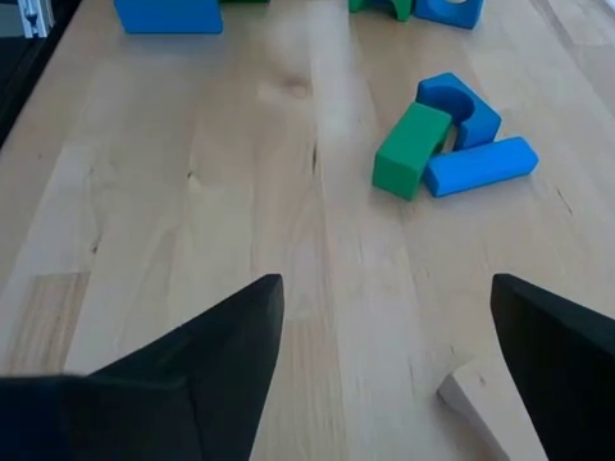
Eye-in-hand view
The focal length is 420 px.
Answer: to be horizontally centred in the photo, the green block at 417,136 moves left.
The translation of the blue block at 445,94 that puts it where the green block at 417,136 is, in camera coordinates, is 26 millimetres left, 37 millimetres down and 30 millimetres back.
